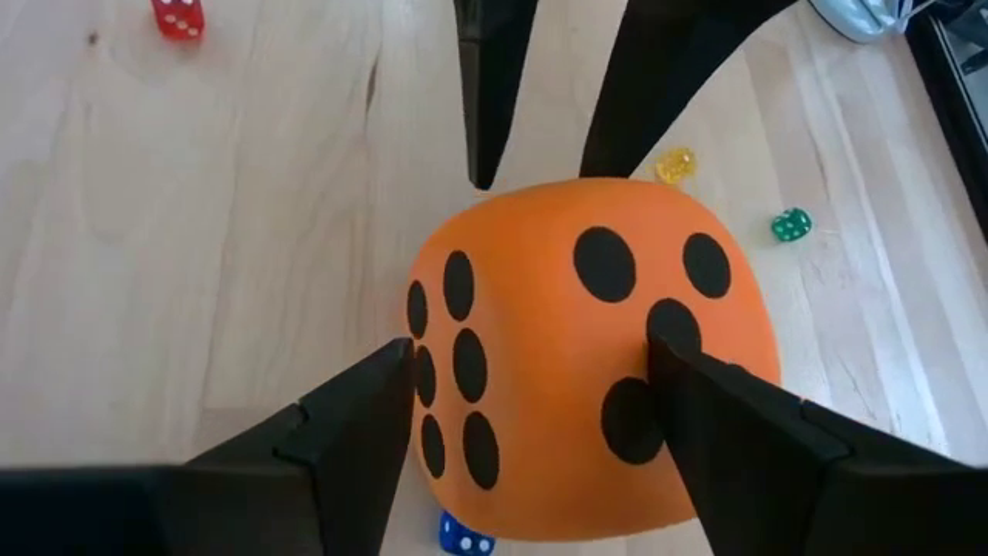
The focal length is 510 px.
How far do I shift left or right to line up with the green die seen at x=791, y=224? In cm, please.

Right by 14.6 centimeters

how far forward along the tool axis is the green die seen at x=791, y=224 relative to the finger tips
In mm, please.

160 millimeters

